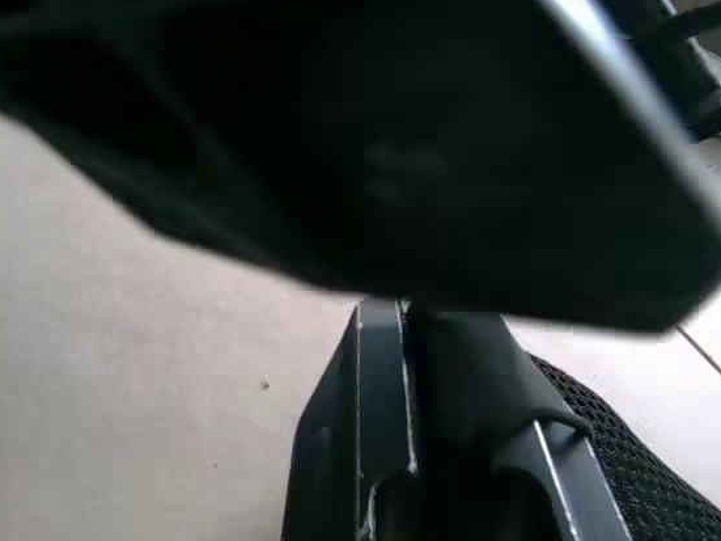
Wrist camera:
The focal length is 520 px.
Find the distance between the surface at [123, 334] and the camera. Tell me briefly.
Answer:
It's roughly 20.4 cm from the lens.
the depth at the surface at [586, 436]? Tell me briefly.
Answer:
Depth: 6.4 cm.
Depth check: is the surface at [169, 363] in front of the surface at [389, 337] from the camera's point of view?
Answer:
No.
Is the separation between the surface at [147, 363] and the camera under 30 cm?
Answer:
Yes.
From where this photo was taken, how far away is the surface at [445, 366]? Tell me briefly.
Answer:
That's 6.5 cm.
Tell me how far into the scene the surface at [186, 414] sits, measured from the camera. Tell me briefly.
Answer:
I'd estimate 18.4 cm.
